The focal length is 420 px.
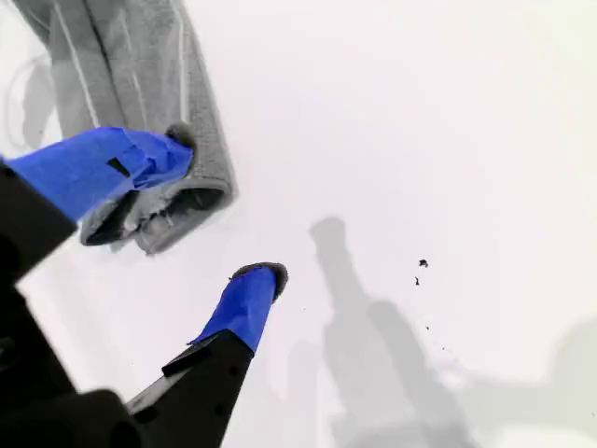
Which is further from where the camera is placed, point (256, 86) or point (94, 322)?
point (94, 322)

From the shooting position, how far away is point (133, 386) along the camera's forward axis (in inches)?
11.89

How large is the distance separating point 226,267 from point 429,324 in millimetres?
123

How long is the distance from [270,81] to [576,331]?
183 millimetres

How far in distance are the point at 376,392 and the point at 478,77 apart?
147 mm

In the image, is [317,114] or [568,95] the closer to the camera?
[568,95]

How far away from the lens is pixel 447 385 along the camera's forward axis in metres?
0.180

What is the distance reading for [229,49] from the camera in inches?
9.66

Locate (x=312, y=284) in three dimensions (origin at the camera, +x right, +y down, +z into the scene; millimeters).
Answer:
(5, 32, 220)

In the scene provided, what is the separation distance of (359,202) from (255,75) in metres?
0.096

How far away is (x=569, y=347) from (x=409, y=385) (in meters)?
0.066

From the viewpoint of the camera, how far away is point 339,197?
0.211 meters

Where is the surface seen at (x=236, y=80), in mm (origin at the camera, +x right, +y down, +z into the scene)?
(-38, -82, 243)

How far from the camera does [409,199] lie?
192mm

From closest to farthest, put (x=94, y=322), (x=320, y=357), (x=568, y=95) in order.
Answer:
(x=568, y=95)
(x=320, y=357)
(x=94, y=322)

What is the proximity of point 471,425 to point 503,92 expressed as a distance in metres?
0.136

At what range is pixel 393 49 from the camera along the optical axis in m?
0.193

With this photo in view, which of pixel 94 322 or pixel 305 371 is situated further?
pixel 94 322

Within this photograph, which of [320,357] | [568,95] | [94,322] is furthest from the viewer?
[94,322]

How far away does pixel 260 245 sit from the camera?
239 millimetres

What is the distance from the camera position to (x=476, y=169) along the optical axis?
0.579 feet

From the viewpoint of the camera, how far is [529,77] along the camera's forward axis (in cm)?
16.8

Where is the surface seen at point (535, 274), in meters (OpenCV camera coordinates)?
(0.090, 0.020, 0.162)
